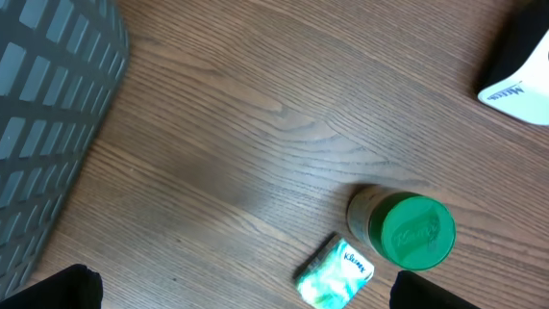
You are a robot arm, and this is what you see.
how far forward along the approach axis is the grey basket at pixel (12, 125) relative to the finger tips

Roughly 9.5 centimetres.

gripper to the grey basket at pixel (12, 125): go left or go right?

Left.

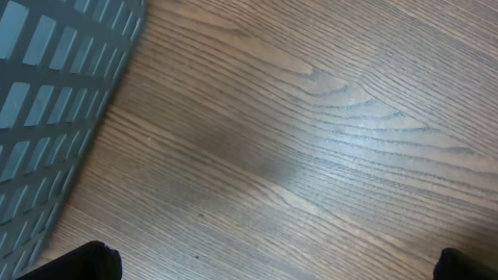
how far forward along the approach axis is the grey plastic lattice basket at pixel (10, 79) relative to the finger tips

Roughly 9.1 centimetres.

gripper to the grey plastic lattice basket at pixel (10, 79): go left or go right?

Left.

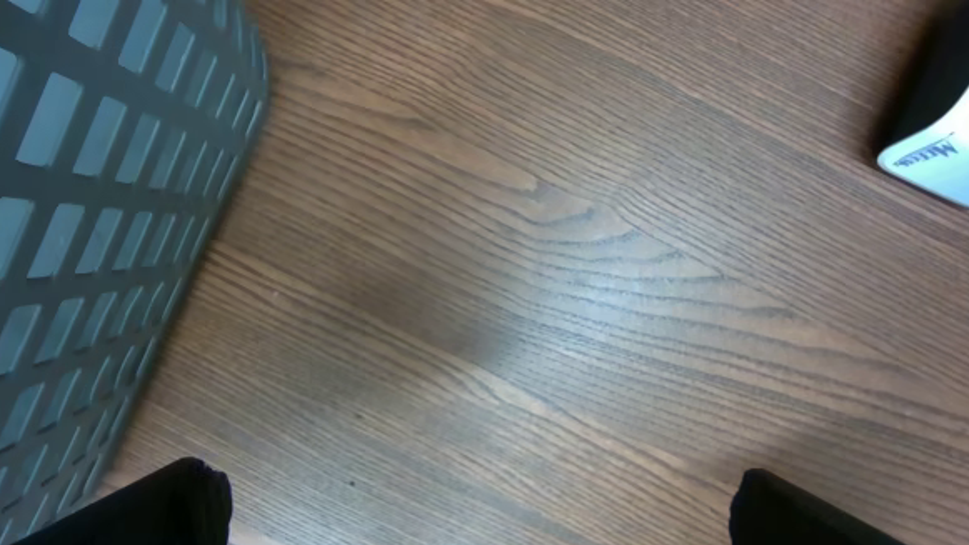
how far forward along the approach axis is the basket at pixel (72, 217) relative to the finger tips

Roughly 10.1 centimetres.

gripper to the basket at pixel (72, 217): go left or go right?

Left.

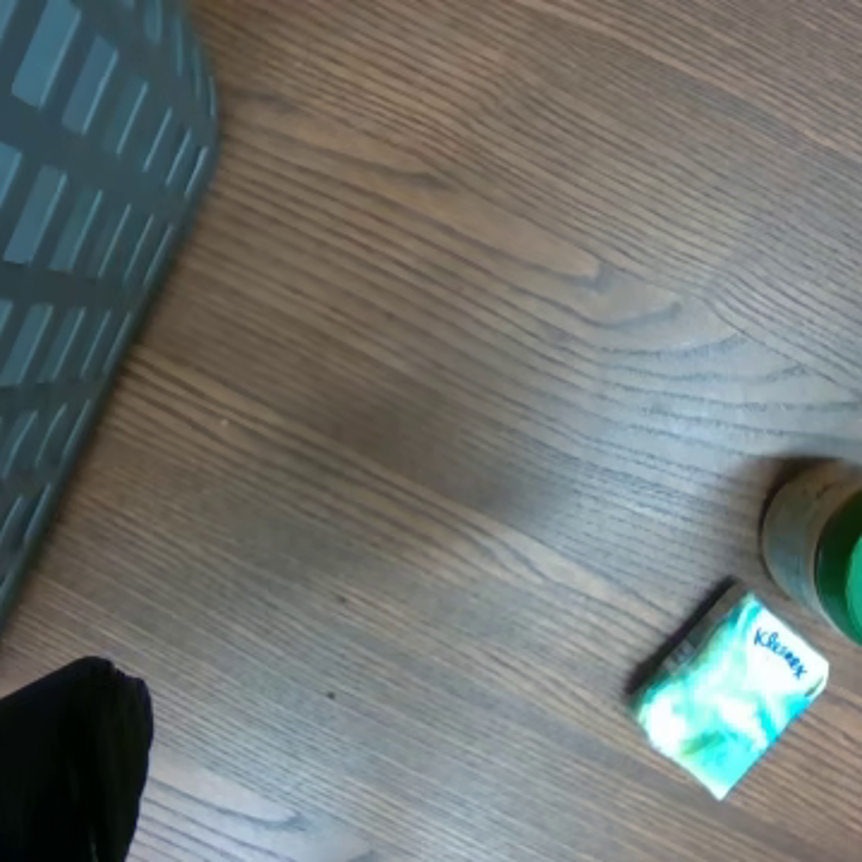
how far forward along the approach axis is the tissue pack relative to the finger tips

Roughly 17.0 centimetres.

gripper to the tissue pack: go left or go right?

Right.

